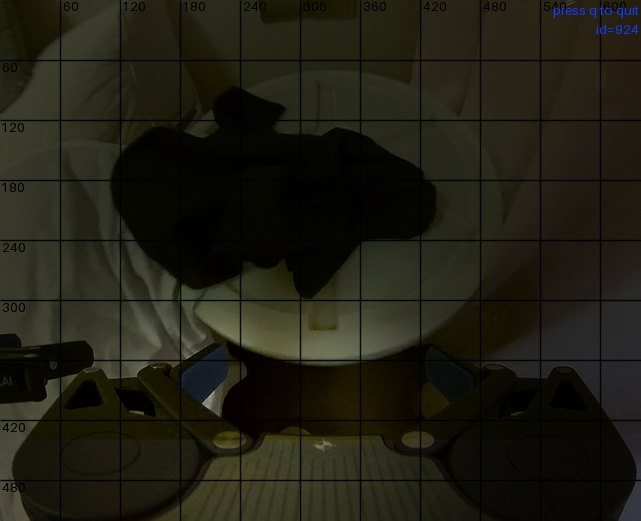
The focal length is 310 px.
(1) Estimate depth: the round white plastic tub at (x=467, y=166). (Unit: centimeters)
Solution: 43.8 cm
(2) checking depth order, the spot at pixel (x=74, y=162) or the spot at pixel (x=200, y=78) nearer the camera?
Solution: the spot at pixel (x=74, y=162)
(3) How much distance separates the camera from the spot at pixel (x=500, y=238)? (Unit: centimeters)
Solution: 35.3 cm
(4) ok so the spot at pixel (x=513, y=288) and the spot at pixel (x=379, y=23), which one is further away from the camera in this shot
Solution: the spot at pixel (x=379, y=23)
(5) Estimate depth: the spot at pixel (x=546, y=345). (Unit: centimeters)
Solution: 26.9 cm
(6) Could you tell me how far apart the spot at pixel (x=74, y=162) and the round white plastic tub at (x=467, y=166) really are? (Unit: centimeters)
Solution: 60.5 cm
